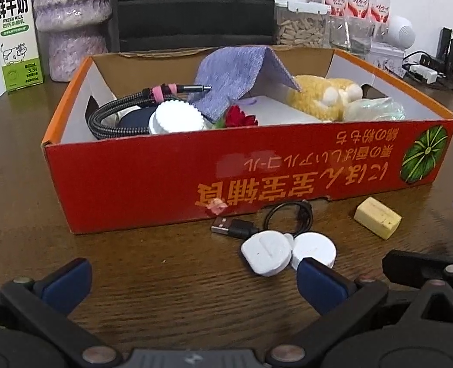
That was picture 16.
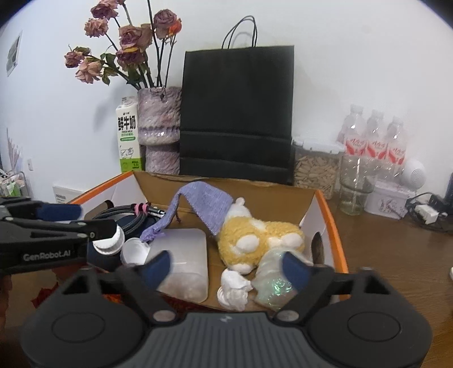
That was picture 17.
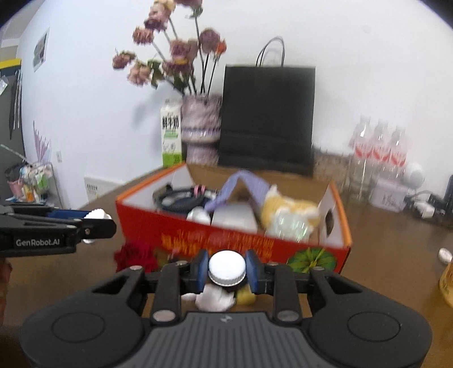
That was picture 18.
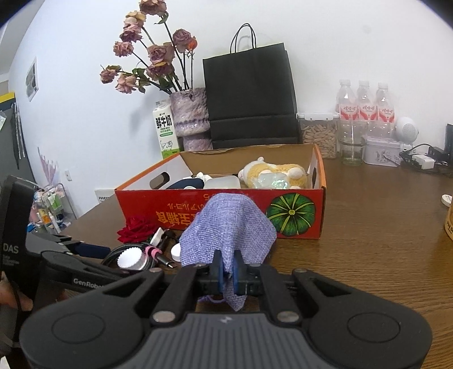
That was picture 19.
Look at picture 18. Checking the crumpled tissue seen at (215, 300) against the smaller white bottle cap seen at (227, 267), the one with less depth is the smaller white bottle cap.
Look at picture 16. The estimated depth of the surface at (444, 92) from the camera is 563 mm.
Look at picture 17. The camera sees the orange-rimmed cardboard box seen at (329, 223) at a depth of 211 mm.
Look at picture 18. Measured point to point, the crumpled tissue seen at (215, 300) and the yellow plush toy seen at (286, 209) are 175 mm apart.
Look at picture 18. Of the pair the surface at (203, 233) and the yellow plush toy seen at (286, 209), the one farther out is the yellow plush toy seen at (286, 209).
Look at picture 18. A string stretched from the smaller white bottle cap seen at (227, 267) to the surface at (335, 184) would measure 493 mm.
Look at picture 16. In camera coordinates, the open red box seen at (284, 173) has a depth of 211 mm.
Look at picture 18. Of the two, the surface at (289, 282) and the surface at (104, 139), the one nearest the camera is the surface at (289, 282).
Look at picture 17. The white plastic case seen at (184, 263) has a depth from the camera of 195 mm.
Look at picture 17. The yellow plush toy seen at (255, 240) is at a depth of 213 mm.
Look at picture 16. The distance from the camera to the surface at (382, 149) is 223 mm.
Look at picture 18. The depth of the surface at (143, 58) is 677 mm.
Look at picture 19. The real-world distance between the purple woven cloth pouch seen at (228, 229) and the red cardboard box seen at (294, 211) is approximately 120 mm.
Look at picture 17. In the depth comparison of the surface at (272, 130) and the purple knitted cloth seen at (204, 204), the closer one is the purple knitted cloth seen at (204, 204).
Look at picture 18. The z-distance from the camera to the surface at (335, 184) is 514 mm.
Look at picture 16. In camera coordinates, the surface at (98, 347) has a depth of 60 mm.
